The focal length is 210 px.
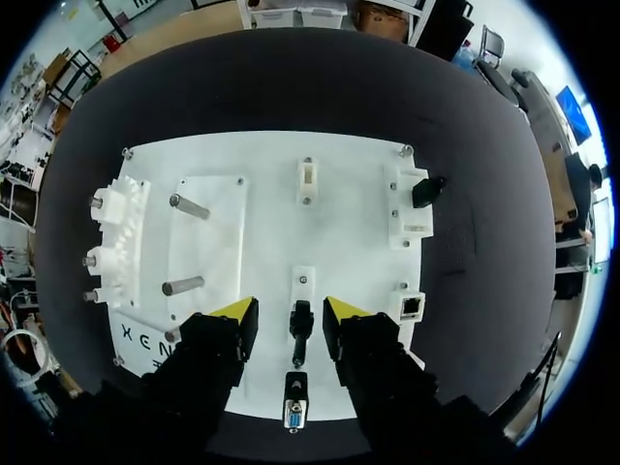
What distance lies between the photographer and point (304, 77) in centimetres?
17.7

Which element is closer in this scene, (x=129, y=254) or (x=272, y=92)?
(x=129, y=254)

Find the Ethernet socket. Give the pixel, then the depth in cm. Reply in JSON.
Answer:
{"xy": [412, 306], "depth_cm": 12.2}

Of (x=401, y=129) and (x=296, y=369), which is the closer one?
(x=296, y=369)

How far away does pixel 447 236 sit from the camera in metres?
0.153

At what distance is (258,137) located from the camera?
15.7 cm

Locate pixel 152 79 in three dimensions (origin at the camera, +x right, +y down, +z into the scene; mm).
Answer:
(-216, -217, 184)

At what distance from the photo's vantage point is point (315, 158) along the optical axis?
0.505 ft

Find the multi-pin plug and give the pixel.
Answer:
[295,412]

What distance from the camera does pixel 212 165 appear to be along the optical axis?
0.503ft

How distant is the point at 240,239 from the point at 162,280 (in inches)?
3.16

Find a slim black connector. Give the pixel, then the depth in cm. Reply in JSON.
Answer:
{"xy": [301, 321], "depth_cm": 10.5}

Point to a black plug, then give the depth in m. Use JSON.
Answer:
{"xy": [426, 190], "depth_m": 0.108}

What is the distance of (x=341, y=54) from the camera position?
0.185 metres

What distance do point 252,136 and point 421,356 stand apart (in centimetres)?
25.1

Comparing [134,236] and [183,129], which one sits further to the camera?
[183,129]

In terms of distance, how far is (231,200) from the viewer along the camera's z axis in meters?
0.144

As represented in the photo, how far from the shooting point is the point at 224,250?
13.9cm

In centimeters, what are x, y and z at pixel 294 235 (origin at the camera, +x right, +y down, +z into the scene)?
(-0.3, 0.7, 14.6)

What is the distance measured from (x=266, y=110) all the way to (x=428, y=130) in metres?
0.168

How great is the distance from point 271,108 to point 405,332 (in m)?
0.231
